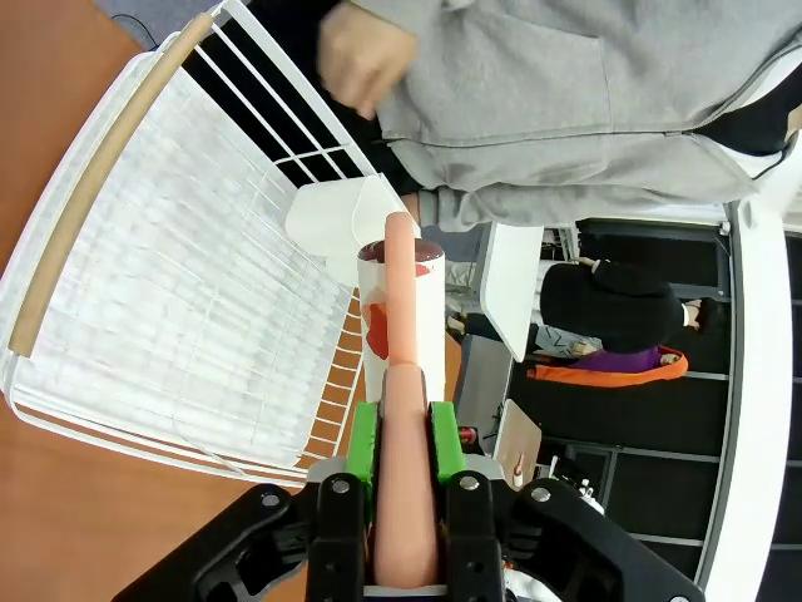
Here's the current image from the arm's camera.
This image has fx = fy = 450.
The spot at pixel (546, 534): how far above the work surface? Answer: About 37.0 centimetres
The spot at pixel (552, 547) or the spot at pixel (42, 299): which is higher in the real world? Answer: The spot at pixel (552, 547)
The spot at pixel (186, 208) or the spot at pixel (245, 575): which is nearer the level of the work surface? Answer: The spot at pixel (186, 208)
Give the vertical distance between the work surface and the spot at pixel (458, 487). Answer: About 34.7 centimetres
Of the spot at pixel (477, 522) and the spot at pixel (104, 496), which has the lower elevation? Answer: The spot at pixel (104, 496)
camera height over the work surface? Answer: About 38.3 centimetres
